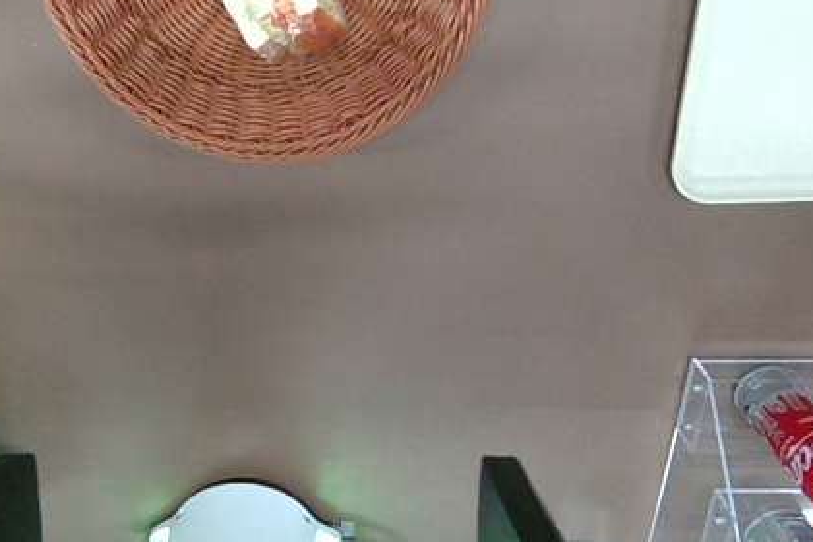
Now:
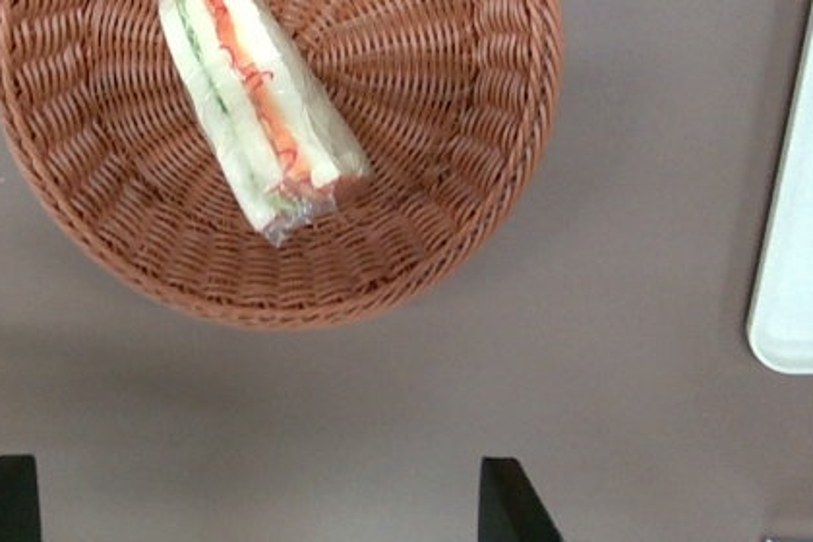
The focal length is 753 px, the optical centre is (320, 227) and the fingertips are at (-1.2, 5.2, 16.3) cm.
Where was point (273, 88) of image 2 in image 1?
out of view
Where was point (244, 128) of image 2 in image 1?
out of view
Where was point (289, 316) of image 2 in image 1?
[281, 149]
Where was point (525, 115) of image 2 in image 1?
out of view
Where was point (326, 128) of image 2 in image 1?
out of view
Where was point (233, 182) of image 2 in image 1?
[233, 15]
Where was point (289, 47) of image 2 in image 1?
out of view
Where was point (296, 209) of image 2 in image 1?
[285, 32]
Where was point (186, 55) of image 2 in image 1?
out of view
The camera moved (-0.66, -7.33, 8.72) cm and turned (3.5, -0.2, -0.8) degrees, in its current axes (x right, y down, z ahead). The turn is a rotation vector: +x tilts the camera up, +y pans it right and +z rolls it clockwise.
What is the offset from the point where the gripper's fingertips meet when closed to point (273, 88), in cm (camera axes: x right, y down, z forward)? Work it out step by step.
In image 1: out of view, so can't triangulate
Depth by eye: about 34.4 cm
Right of the camera = (x - centre x) * depth / focal length = (273 - 320) * 34.4 / 753 = -2.1 cm
Down from the camera = (y - centre y) * depth / focal length = (88 - 227) * 34.4 / 753 = -6.4 cm
From the fingertips = (right, down, depth) - fingertips = (-2.1, -6.4, 34.4) - (-1.2, 5.2, 16.3) = (-0.9, -11.6, 18.1) cm
Would the fingertips close on that exact spot? no
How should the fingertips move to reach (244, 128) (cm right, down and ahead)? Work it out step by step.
In image 1: out of view, so can't triangulate
Depth by eye: about 34.2 cm
Right of the camera = (x - centre x) * depth / focal length = (244 - 320) * 34.2 / 753 = -3.5 cm
Down from the camera = (y - centre y) * depth / focal length = (128 - 227) * 34.2 / 753 = -4.5 cm
From the fingertips = (right, down, depth) - fingertips = (-3.5, -4.5, 34.2) - (-1.2, 5.2, 16.3) = (-2.3, -9.7, 17.9) cm
Would the fingertips close on that exact spot? no
